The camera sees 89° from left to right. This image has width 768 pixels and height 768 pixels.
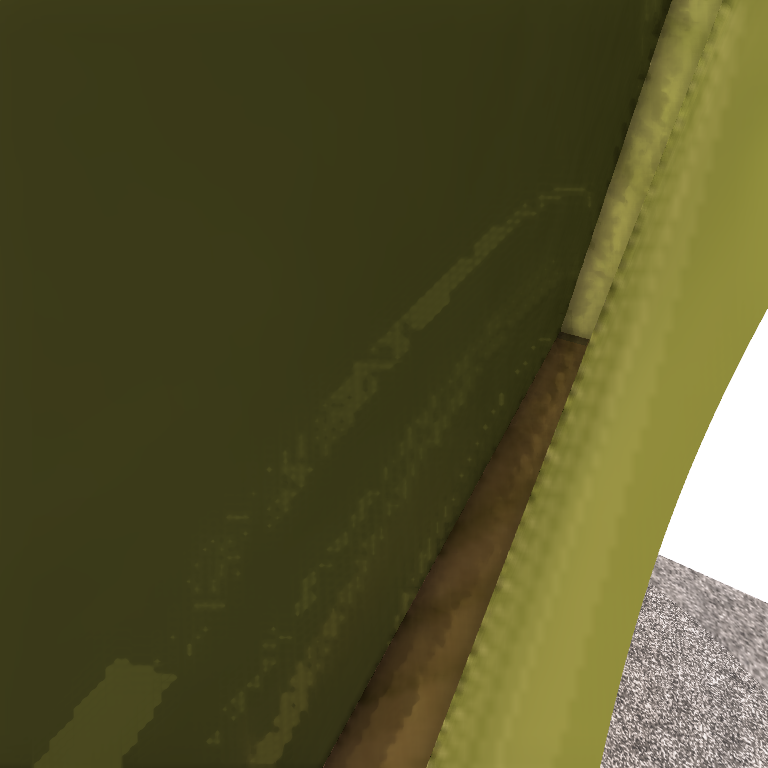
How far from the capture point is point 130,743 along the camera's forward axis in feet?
0.57

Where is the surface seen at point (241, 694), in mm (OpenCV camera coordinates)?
(-92, 201, 252)

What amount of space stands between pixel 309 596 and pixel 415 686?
1.495 ft

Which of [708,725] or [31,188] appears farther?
[708,725]

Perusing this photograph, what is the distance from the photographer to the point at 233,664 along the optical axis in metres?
0.23

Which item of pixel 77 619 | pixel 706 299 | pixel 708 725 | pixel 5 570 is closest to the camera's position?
pixel 706 299

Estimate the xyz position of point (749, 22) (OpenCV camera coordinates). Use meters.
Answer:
(0.059, -0.058, 0.063)

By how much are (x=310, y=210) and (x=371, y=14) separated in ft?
0.26

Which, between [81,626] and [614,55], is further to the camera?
[614,55]

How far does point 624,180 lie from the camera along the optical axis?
1.31m

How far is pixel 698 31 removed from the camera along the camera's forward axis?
107.4 centimetres

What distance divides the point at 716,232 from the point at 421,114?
0.730 feet

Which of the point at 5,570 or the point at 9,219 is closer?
the point at 9,219

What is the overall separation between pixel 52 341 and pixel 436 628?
29.41 inches

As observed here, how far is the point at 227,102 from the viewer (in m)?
0.12

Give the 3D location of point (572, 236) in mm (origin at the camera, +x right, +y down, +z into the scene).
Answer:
(454, -355, 936)

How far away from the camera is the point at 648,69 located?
1.16m

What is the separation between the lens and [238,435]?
0.17m

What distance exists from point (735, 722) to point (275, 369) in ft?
8.56

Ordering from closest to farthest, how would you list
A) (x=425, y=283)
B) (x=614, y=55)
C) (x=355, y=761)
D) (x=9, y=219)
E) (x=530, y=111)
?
(x=9, y=219), (x=425, y=283), (x=530, y=111), (x=355, y=761), (x=614, y=55)

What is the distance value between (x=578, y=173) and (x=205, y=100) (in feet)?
2.55

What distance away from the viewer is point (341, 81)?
0.496ft

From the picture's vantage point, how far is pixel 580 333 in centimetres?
161.6
